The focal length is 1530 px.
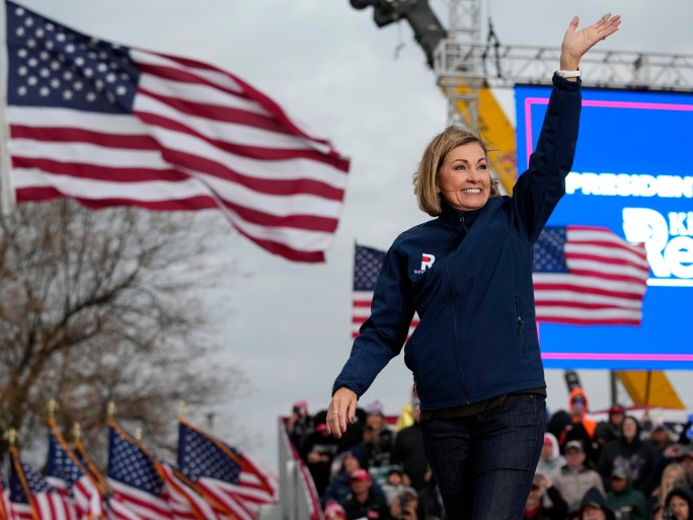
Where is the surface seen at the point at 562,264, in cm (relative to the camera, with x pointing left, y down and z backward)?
(-232, 4, -1637)

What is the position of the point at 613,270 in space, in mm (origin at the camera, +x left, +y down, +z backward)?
(-2834, 108, -16178)

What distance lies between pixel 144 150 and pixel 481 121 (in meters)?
10.9

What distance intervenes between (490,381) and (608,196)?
12605 mm

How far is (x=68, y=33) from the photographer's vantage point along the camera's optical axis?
1119cm

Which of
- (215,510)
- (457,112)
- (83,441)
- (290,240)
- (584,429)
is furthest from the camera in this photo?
(83,441)

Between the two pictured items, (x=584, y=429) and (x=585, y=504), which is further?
(x=584, y=429)

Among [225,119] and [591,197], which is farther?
[591,197]

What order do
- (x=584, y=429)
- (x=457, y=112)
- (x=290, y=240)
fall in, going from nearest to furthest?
1. (x=290, y=240)
2. (x=584, y=429)
3. (x=457, y=112)

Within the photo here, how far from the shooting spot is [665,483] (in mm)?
11344

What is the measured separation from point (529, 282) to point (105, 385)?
28728 mm

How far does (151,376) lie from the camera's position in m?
33.5

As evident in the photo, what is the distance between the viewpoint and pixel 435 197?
446cm

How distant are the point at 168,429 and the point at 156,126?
23127 mm

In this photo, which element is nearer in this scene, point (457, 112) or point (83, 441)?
point (457, 112)

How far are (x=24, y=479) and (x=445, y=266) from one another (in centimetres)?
1451

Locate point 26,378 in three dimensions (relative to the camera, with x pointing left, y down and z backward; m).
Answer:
(6.54, 2.43, -31.23)

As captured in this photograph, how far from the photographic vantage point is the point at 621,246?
16.1m

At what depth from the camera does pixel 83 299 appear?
3336 centimetres

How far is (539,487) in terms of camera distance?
37.7ft

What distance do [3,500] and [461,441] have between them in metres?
13.3

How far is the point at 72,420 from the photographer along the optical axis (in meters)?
30.8

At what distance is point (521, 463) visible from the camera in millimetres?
4174
